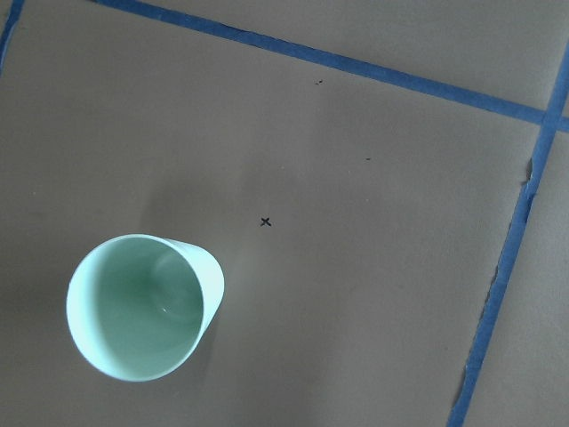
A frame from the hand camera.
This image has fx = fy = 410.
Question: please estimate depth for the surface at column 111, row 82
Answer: 12.0 in

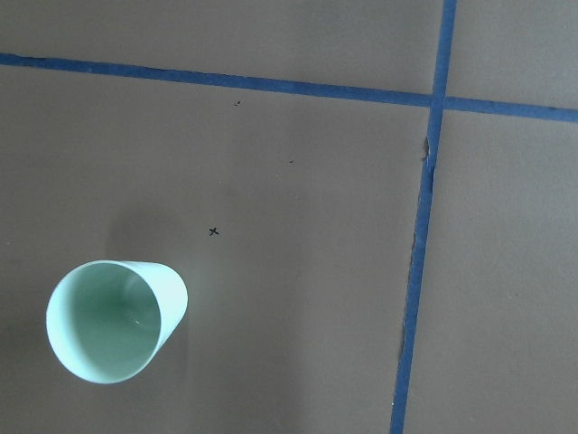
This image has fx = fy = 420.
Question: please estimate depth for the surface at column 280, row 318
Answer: 13.2 in

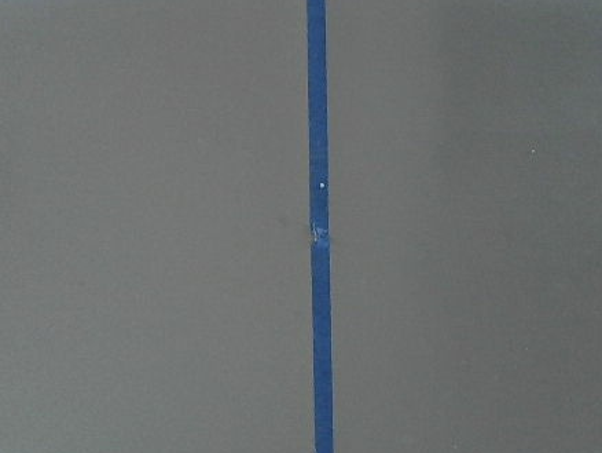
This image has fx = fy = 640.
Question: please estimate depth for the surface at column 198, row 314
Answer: 13.6 in

